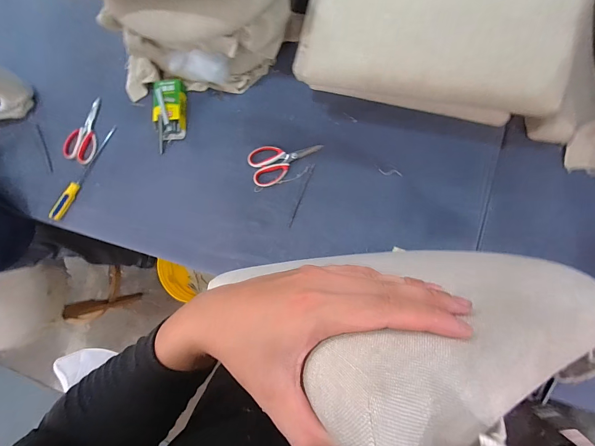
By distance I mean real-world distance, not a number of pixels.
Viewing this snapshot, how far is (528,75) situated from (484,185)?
0.816ft

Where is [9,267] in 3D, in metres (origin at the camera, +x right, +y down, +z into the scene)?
(-0.831, 0.128, 0.829)

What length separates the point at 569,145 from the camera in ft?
2.001

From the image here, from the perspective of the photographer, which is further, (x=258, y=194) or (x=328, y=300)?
(x=258, y=194)

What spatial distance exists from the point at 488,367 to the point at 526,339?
47 millimetres

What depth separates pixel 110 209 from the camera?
81.1 centimetres

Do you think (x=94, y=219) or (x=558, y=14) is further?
(x=94, y=219)

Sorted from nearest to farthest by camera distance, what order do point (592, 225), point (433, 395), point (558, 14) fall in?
1. point (433, 395)
2. point (558, 14)
3. point (592, 225)

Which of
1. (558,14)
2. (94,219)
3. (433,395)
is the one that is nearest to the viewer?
(433,395)

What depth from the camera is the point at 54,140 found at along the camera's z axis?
87.1 cm

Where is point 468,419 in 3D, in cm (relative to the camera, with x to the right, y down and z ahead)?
(9.1, 10.4, 15.3)

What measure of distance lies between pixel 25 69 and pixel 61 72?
0.306ft

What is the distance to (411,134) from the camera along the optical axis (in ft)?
2.223

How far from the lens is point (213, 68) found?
67.2cm

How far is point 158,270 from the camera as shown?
1196mm

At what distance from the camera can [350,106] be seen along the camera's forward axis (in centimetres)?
70.3

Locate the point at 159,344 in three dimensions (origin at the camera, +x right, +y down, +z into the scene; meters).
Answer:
(-0.112, 0.098, 0.232)

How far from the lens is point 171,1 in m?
0.541

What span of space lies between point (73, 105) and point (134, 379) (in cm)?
96.5

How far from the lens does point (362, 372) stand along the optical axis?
6.01 inches

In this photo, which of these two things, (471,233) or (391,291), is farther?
(471,233)

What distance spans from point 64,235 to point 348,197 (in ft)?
3.175

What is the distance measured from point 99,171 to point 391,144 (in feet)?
2.630
